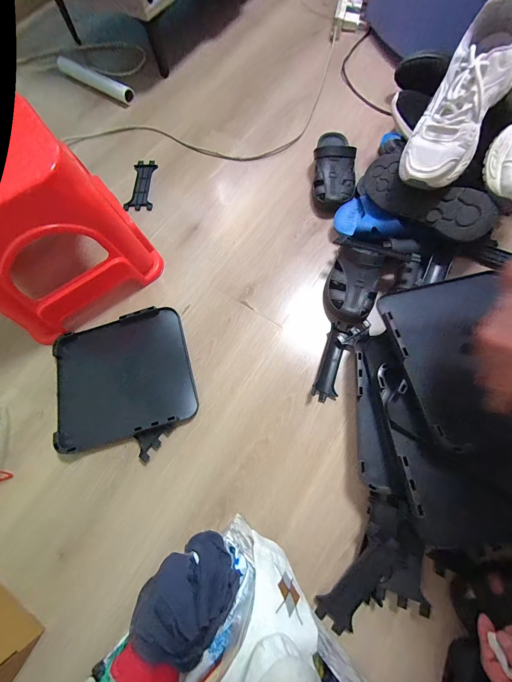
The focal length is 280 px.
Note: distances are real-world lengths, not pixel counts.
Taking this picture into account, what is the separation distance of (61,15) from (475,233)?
128.7 centimetres

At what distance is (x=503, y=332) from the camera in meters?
0.307

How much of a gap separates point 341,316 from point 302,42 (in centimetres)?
91.5

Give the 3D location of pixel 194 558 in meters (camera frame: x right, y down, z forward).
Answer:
(-0.075, 0.265, 0.341)

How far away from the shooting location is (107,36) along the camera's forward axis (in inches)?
33.78

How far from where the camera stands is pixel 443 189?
509 millimetres

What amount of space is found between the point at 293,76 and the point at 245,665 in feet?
4.086

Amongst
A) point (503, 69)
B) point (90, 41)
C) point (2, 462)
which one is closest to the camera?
point (503, 69)

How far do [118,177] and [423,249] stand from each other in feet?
2.463

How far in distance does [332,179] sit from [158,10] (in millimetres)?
602

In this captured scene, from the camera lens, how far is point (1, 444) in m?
0.526

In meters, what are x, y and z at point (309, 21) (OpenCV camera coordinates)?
(0.166, -0.990, 0.867)

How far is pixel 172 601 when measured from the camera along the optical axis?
30.6cm

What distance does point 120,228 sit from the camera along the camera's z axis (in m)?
0.532

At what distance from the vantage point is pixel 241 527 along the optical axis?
42.1 centimetres

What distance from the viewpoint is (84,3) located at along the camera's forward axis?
79.1cm

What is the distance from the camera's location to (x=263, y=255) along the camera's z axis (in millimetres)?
639

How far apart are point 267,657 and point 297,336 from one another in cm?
44.7

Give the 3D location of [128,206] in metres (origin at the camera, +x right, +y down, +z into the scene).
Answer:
(-0.315, -0.334, 0.693)

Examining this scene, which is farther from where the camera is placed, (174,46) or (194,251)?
(174,46)

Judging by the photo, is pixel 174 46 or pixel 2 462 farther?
pixel 174 46

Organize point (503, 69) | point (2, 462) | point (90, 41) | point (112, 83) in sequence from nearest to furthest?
point (503, 69) < point (2, 462) < point (112, 83) < point (90, 41)

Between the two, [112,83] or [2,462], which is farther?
[112,83]
